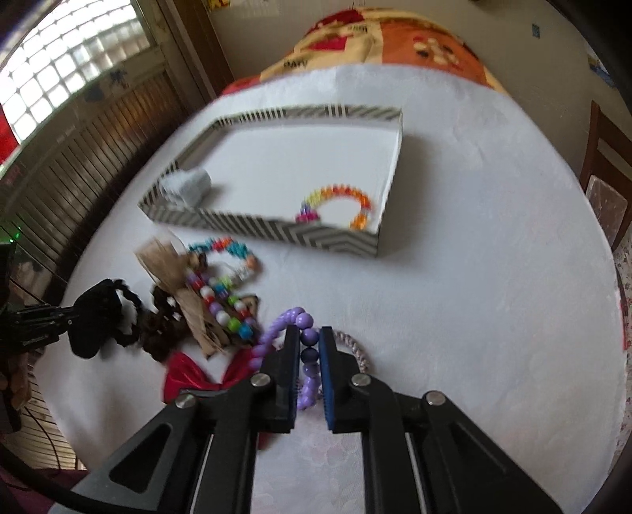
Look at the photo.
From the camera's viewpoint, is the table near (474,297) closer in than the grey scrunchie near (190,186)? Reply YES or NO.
YES.
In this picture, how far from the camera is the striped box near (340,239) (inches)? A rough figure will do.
8in.
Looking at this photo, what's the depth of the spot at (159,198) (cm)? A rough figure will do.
31cm.
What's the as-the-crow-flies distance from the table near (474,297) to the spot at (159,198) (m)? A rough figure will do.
0.42m.
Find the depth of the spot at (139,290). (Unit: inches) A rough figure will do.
10in.
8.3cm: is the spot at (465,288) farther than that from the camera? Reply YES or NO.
YES.
